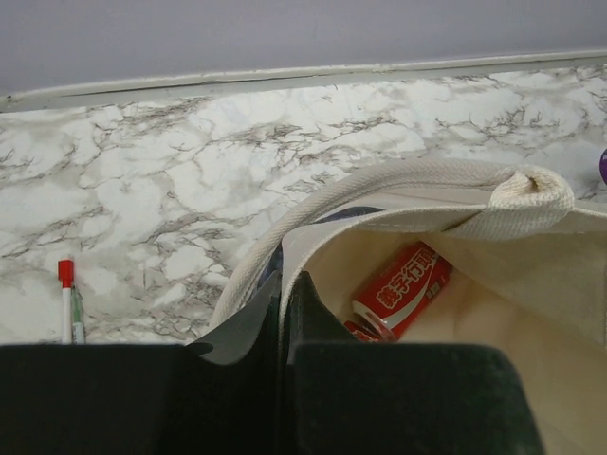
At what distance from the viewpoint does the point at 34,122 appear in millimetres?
509

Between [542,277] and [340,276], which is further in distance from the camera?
[340,276]

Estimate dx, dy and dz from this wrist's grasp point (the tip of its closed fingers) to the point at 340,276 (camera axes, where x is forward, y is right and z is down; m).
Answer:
(0.271, 0.044, 0.031)

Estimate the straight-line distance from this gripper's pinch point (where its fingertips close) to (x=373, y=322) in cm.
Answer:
26.7

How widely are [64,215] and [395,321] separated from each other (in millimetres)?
422

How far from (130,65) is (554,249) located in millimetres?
559

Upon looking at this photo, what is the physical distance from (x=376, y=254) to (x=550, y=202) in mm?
296

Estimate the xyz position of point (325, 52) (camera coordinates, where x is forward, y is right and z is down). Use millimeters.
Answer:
(556, 28, -271)

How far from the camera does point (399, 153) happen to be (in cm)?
53.1

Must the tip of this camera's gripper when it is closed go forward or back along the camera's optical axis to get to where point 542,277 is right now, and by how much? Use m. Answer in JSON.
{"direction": "forward", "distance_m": 0.072}

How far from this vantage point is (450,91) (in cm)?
57.8

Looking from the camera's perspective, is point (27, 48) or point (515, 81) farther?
point (515, 81)

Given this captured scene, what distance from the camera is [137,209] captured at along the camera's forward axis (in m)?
0.475

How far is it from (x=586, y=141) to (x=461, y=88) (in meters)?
0.206

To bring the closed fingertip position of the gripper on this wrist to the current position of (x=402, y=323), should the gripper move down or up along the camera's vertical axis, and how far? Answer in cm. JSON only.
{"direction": "down", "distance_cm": 7.8}

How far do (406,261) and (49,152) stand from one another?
484 millimetres

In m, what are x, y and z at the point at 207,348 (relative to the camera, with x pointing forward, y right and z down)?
(0.073, -0.020, 0.023)

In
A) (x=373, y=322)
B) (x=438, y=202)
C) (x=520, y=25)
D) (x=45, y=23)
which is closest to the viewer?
(x=438, y=202)

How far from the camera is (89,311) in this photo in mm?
428

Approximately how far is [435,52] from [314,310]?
2.014 feet

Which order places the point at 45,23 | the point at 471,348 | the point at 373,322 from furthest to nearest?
the point at 45,23 > the point at 373,322 > the point at 471,348

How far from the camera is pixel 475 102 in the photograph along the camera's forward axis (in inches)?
22.58

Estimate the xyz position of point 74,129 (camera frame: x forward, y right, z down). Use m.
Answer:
(0.509, -0.322, -0.143)

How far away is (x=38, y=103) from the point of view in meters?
0.520

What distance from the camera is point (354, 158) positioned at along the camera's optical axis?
0.523 m

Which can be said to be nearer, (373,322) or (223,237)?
(373,322)

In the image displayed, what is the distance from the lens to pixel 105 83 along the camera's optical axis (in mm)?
536
